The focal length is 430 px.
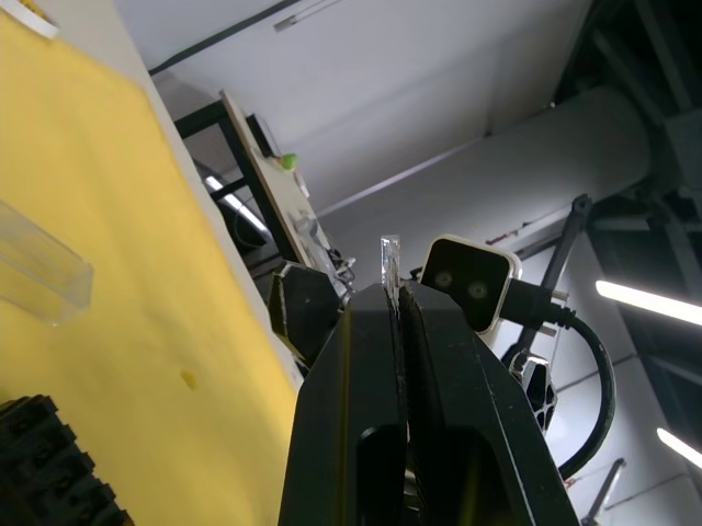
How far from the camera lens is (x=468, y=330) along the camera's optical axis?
7.3cm

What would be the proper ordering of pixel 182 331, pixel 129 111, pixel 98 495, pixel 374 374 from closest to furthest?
pixel 374 374
pixel 98 495
pixel 182 331
pixel 129 111

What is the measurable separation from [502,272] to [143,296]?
27.2 cm

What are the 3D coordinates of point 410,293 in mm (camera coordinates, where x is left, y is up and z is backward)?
(-12, -6, -86)

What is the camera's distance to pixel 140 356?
0.964 feet

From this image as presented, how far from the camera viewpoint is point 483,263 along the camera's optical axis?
213mm

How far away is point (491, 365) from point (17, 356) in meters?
0.225

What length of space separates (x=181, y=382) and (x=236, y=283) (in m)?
0.296

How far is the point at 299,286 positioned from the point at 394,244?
3.03 inches

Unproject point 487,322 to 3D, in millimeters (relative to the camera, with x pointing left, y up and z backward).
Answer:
(-66, -28, -204)

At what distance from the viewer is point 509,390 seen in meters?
0.065

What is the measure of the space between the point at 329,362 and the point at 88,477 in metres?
0.160

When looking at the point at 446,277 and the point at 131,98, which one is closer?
the point at 446,277

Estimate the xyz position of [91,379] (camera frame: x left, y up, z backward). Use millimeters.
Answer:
(140, -64, -234)

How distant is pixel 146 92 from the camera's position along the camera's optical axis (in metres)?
0.637

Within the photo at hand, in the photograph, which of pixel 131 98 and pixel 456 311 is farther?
pixel 131 98

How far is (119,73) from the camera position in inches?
22.11

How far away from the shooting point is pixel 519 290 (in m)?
0.209

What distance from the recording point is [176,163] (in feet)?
2.013

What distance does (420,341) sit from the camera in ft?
0.241

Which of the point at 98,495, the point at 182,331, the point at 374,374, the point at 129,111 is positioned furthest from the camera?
the point at 129,111

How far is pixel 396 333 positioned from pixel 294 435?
2.3cm
